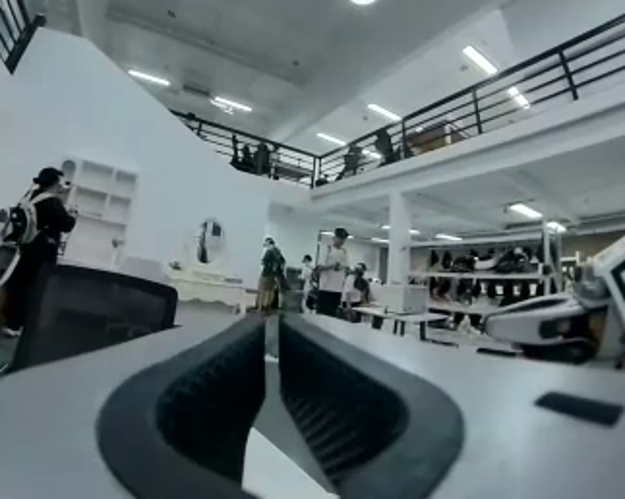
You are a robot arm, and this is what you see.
> Guess how far pixel column 291, row 47 is from the lens. [m]
5.45 m
> Which is nearer to us in this shot, pixel column 357, row 74 or pixel column 461, row 302?
pixel column 461, row 302
> If I'm looking through this camera, how far away is pixel column 535, row 200 (m)?
4.57 m
